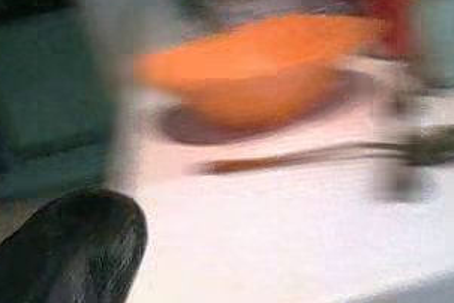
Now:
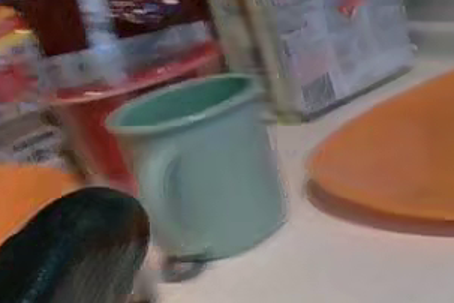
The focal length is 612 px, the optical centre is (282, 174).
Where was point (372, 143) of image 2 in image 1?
out of view
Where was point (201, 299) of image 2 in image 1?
out of view
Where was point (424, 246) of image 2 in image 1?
out of view
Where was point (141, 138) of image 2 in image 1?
out of view
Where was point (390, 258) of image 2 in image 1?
out of view
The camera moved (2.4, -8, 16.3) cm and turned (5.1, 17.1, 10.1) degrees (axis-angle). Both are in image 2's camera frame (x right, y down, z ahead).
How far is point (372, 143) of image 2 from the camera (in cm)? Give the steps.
Same point in image 1: out of view, so can't triangulate
Depth: about 39.4 cm
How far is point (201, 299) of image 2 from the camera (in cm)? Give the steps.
Same point in image 1: out of view, so can't triangulate
Depth: about 29.4 cm
